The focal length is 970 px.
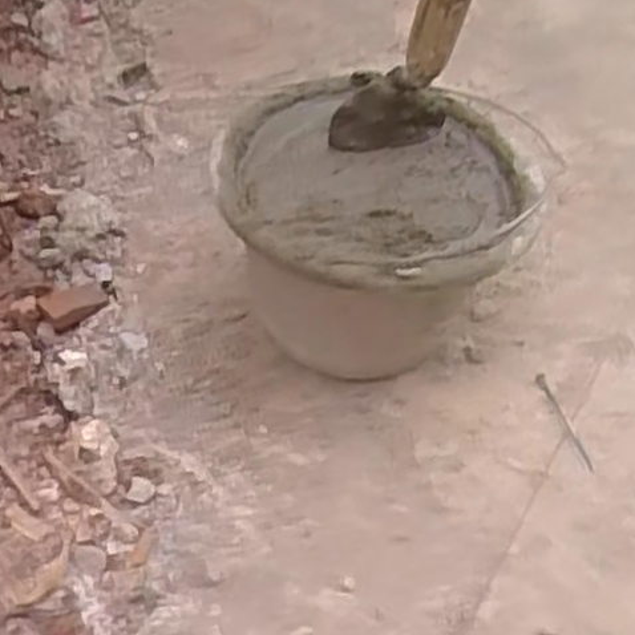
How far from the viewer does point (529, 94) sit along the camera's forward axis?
3.769 ft

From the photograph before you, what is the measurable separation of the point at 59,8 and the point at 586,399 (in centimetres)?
72.4

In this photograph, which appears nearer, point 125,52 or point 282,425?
point 282,425

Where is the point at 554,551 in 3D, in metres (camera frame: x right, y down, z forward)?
(0.177, 0.175, 0.723)

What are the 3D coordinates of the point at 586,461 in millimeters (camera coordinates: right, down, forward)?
(218, 117, 788)

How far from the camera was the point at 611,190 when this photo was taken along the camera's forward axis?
3.395ft

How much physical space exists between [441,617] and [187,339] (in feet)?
1.055

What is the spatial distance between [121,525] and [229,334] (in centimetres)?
20.4

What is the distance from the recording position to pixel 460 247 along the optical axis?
708mm

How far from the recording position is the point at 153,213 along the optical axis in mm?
934

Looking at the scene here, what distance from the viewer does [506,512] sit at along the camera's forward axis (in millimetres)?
745

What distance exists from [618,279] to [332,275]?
379 millimetres

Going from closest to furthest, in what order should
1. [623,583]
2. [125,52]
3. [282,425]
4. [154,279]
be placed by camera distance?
[623,583]
[282,425]
[154,279]
[125,52]

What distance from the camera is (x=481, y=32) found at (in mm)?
1226

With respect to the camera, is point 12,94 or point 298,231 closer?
point 298,231

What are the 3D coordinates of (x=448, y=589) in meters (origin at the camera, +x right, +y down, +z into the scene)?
(0.095, 0.197, 0.698)

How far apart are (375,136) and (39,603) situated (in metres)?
0.441

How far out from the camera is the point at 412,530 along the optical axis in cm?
73.0

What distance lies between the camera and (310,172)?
767mm

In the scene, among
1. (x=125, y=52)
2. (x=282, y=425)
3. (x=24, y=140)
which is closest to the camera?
(x=282, y=425)

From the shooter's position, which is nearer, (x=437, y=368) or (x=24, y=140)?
(x=437, y=368)

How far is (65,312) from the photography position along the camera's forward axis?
845mm

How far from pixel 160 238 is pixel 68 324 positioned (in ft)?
0.417
